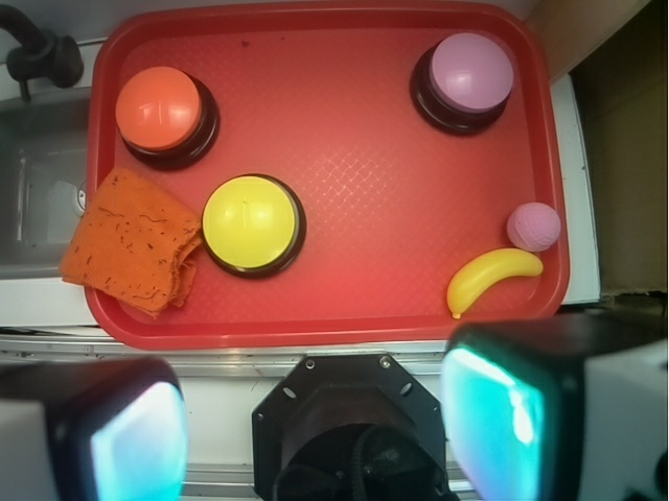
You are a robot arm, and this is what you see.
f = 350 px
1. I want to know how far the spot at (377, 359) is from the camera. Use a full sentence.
The spot at (377, 359) lies at roughly 27 centimetres from the camera.
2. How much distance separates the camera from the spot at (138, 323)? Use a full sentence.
The distance from the camera to the spot at (138, 323) is 29 centimetres.
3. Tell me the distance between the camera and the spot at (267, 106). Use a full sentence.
The spot at (267, 106) has a depth from the camera of 31 centimetres.
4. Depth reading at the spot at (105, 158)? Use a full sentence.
The distance between the camera and the spot at (105, 158) comes out to 29 centimetres.
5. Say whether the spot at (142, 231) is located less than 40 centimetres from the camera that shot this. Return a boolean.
True
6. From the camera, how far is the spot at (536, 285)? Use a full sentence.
The depth of the spot at (536, 285) is 30 centimetres.
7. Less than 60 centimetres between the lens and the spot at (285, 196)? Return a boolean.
True
